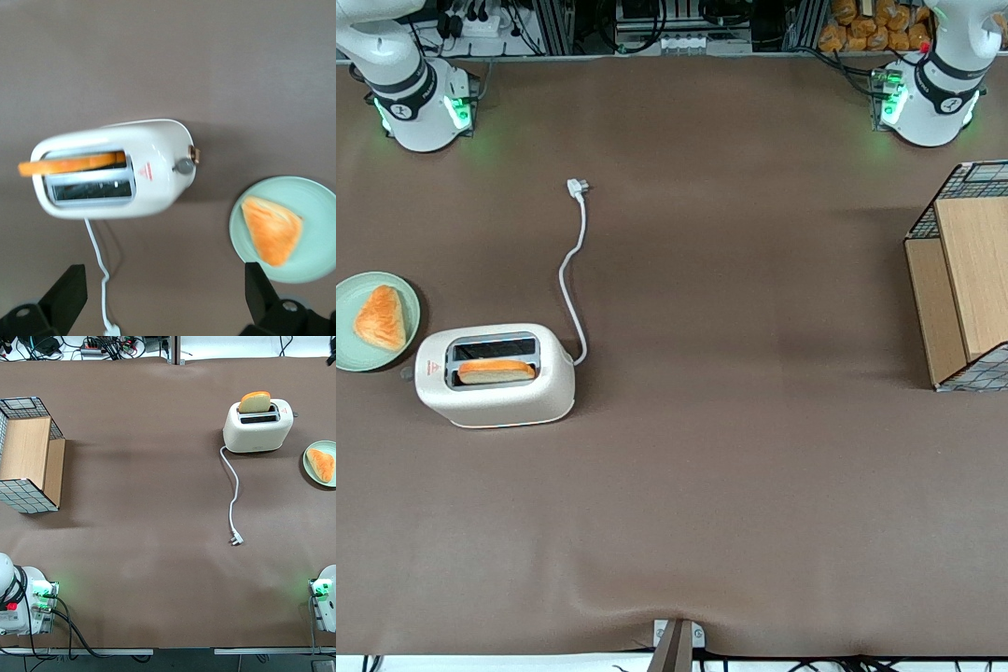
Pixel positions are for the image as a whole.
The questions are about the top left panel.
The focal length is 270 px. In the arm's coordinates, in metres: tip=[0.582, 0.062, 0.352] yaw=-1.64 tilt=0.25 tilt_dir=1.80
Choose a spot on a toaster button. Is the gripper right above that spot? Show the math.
Toaster button: pixel (183, 166)
Going straight down, the gripper lands at: (227, 158)
Offset right in the picture ≈ -0.045 m
Offset up in the picture ≈ 0.013 m (measured in the arm's xy plane; from this camera angle, the point appears below the landing spot)
Picture right, in the arm's axes = (cos(yaw), sin(yaw)) = (cos(-1.64), sin(-1.64)) = (-0.069, -0.998)
Picture up, in the arm's axes = (-sin(yaw), cos(yaw)) = (0.998, -0.069)
Move = offset right · picture right + offset up · picture up = -0.045 · (-0.069, -0.998) + 0.013 · (0.998, -0.069) = (0.016, 0.044) m
Goal = tip + move = (0.582, 0.062) + (0.016, 0.044) = (0.598, 0.106) m
Length of the move = √(0.016² + 0.044²) = 0.047 m
Lined up (within 0.02 m)? 0.047 ≥ 0.02, so no
